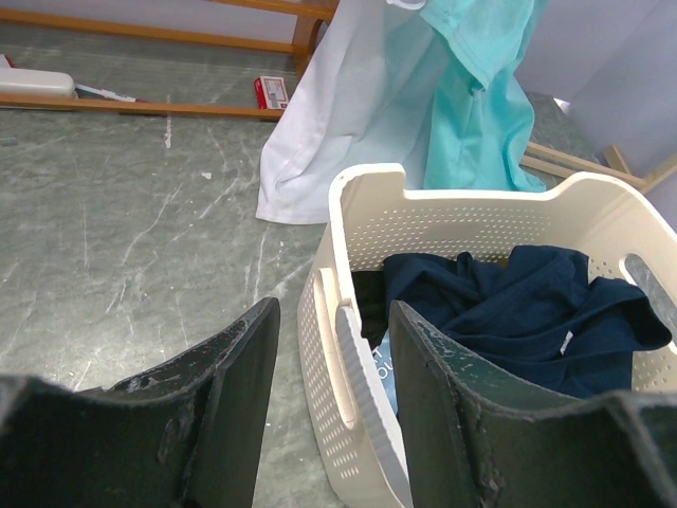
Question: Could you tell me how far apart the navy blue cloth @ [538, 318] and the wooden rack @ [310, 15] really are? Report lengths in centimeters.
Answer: 45.6 cm

